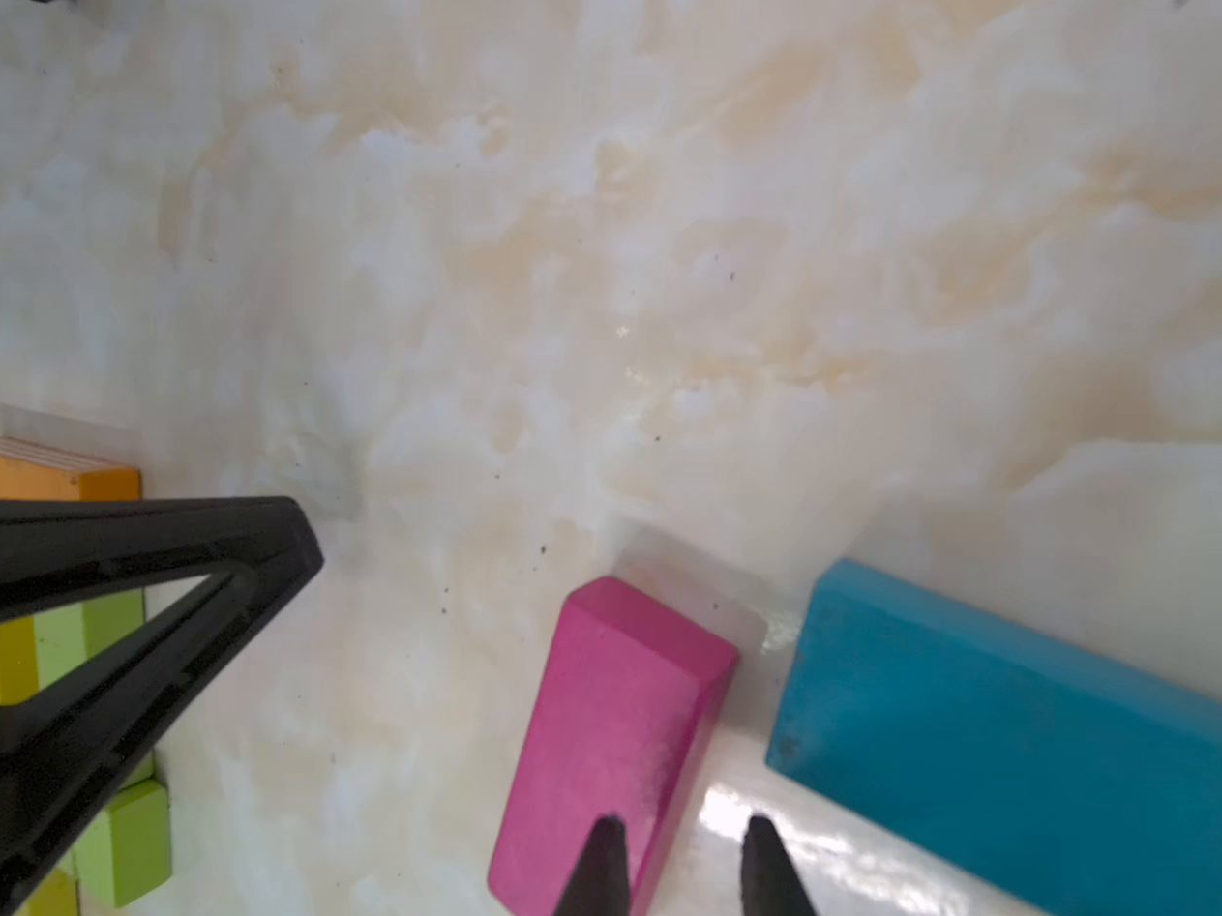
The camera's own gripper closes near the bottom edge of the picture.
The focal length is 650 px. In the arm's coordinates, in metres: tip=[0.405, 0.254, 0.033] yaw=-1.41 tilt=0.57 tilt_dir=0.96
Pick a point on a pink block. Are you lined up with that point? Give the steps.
Pink block: pixel (633, 689)
Going straight down, the gripper lands at: (748, 801)
Gap right in the image ≈ -0.014 m
Gap up in the image ≈ 0.021 m
Image right, in the arm's axes = (cos(yaw), sin(yaw)) = (cos(-1.41), sin(-1.41)) = (0.160, -0.987)
Image up, in the arm's axes = (-sin(yaw), cos(yaw)) = (0.987, 0.160)
Move = gap right × image right + gap up × image up = -0.014 × (0.160, -0.987) + 0.021 × (0.987, 0.160) = (0.018, 0.017) m
Goal = tip + move = (0.405, 0.254) + (0.018, 0.017) = (0.423, 0.271) m
Length of the move = √(0.018² + 0.017²) = 0.025 m
Lined up (within 0.02 m)? 0.025 ≥ 0.02, so no
